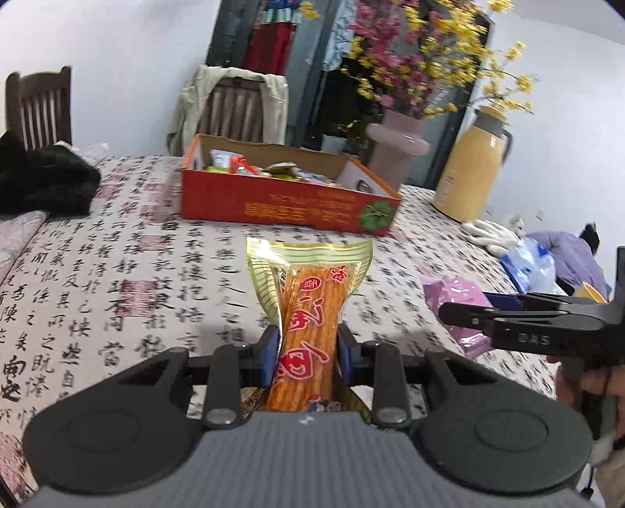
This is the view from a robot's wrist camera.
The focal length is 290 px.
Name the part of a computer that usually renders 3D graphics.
The graphics card (GPU)
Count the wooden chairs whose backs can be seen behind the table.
There are two wooden chairs behind the table.
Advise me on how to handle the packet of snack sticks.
Hold it gently with light, even pressure so the sticks inside don't snap.
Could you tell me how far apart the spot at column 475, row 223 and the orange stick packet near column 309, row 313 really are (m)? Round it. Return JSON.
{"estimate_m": 0.64}
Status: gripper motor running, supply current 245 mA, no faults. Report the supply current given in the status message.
The supply current is 245 mA.
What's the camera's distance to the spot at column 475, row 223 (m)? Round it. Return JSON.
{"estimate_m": 0.63}
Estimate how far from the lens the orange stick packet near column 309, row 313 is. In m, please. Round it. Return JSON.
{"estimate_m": 0.15}
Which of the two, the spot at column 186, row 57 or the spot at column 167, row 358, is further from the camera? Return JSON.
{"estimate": "spot at column 186, row 57"}
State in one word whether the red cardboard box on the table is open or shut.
Open
